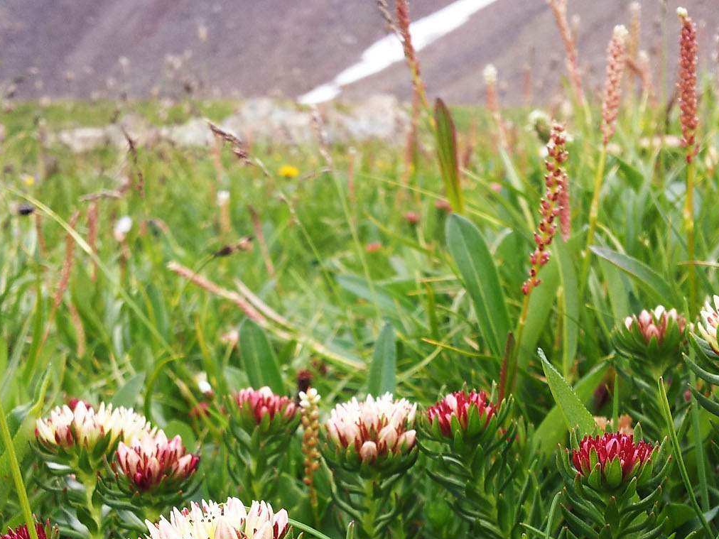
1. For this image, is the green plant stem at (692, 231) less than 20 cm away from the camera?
No
